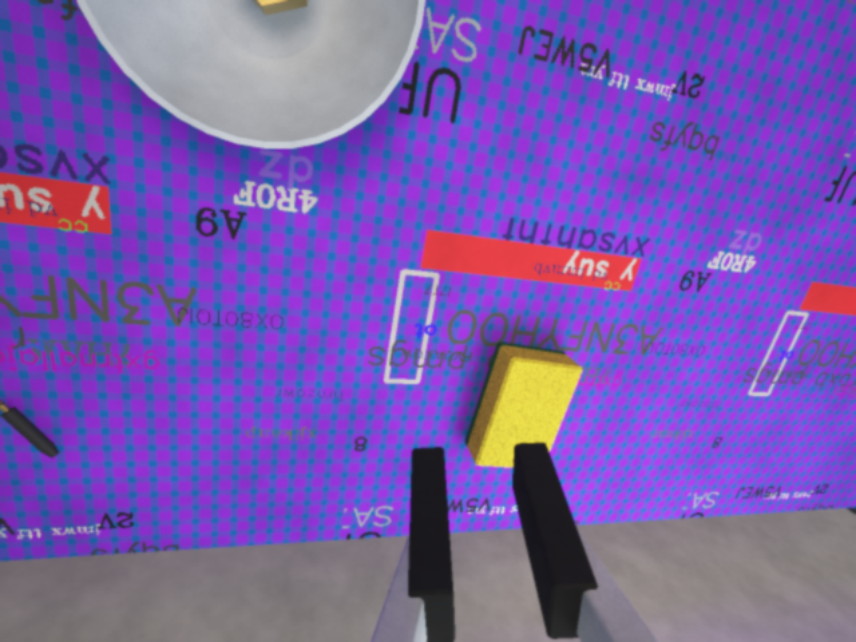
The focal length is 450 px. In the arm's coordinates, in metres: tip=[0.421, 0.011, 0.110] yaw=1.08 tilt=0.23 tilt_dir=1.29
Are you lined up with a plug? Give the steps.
Plug: at (28, 431)
Where the gripper would land: (373, 260)
Gap right in the image ≈ -0.228 m
Gap up in the image ≈ -0.082 m
Image right, in the arm's axes = (cos(yaw), sin(yaw)) = (cos(1.08), sin(1.08)) = (0.471, 0.882)
Image up, in the arm's axes = (-sin(yaw), cos(yaw)) = (-0.882, 0.471)
Move = gap right × image right + gap up × image up = -0.228 × (0.471, 0.882) + (-0.082) × (-0.882, 0.471) = (-0.035, -0.240) m
Goal = tip + move = (0.421, 0.011) + (-0.035, -0.240) = (0.386, -0.229) m
Distance to move = √((-0.035)² + (-0.240)²) = 0.243 m
Lined up (within 0.02 m)? 0.243 ≥ 0.02, so no
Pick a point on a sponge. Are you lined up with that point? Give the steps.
Sponge: at (520, 401)
Where the gripper would land: (373, 260)
Gap right in the image ≈ 0.097 m
Gap up in the image ≈ -0.113 m
Image right, in the arm's axes = (cos(yaw), sin(yaw)) = (cos(1.08), sin(1.08)) = (0.471, 0.882)
Image up, in the arm's axes = (-sin(yaw), cos(yaw)) = (-0.882, 0.471)
Move = gap right × image right + gap up × image up = 0.097 × (0.471, 0.882) + (-0.113) × (-0.882, 0.471) = (0.145, 0.032) m
Goal = tip + move = (0.421, 0.011) + (0.145, 0.032) = (0.566, 0.043) m
Distance to move = √(0.145² + 0.032²) = 0.148 m
Lined up (within 0.02 m)? 0.148 ≥ 0.02, so no
